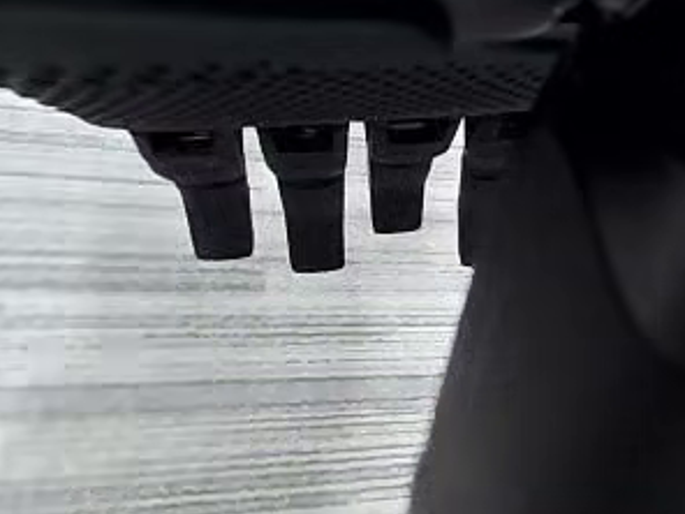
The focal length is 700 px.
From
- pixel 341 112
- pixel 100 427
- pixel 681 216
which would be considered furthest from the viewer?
pixel 100 427

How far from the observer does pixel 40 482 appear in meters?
0.569

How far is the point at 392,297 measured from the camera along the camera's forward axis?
0.644 meters

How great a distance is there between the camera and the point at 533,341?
69 millimetres

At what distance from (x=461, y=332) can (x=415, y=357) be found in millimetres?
562

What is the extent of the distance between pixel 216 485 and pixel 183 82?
0.554 m

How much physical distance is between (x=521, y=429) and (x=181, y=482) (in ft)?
1.820

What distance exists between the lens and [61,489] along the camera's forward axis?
1.873ft

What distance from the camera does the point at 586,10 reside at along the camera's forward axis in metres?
0.064

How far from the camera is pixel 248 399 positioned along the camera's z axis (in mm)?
604

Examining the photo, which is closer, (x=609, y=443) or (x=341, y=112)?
(x=609, y=443)

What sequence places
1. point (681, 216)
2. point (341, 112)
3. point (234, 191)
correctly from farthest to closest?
point (234, 191), point (341, 112), point (681, 216)

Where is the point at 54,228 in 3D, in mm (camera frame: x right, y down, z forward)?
(-235, -26, 597)

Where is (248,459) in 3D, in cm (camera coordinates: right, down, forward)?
(-7.4, 16.1, 59.7)

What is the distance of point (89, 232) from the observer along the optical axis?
60.1 cm

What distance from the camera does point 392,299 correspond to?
0.644 m

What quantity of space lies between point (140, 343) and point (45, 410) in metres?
0.082

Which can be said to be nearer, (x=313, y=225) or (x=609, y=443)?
(x=609, y=443)

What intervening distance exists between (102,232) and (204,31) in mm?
566

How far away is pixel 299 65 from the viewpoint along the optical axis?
74 mm

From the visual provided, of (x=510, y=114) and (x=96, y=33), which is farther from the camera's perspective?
(x=510, y=114)

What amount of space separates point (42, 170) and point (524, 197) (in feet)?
1.972

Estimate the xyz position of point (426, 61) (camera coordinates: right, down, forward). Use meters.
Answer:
(0.009, -0.021, 0.072)
